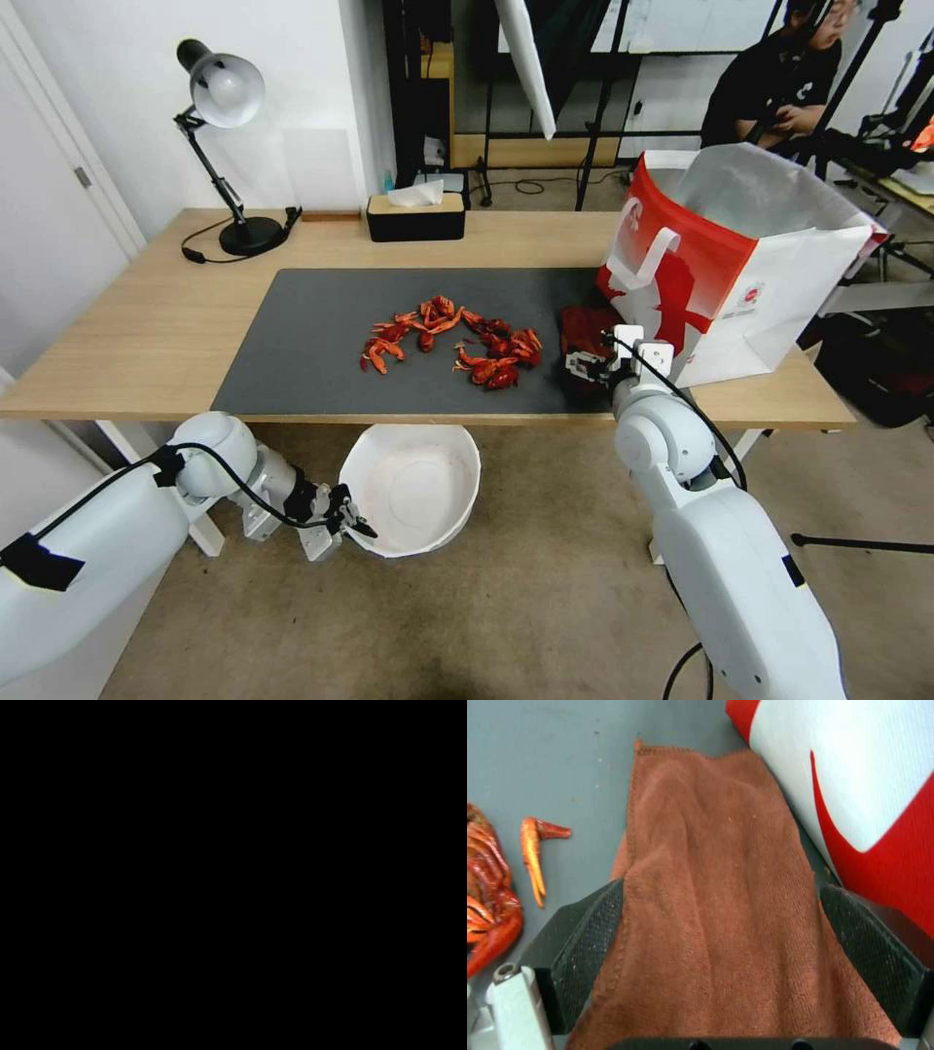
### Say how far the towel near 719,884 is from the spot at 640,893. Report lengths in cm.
4.4

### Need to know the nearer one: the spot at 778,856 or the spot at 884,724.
spot at 884,724

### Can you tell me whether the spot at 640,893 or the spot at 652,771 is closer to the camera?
spot at 640,893

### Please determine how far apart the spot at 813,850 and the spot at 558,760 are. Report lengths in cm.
24.9

